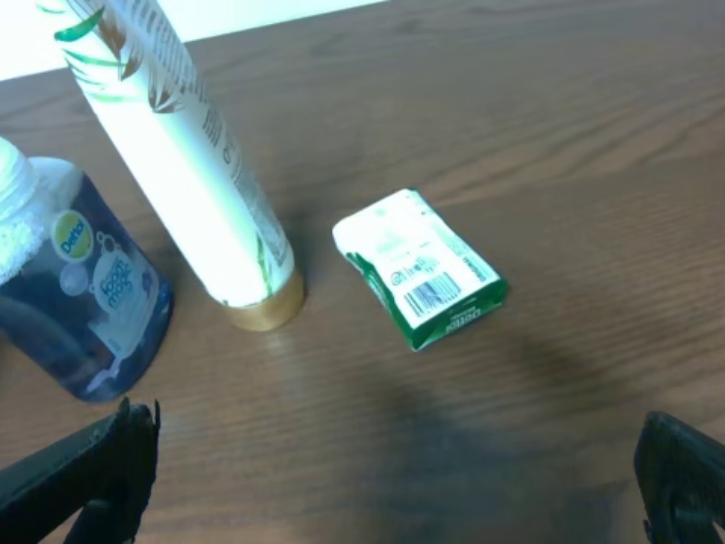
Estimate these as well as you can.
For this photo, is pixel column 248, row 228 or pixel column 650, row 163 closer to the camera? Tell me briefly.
Looks like pixel column 248, row 228.
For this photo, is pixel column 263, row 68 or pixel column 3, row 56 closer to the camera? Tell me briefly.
Looks like pixel column 263, row 68.
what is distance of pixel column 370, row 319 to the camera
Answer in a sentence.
Pixel column 370, row 319 sits about 264 millimetres away.
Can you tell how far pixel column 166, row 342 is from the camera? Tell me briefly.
281 millimetres from the camera.
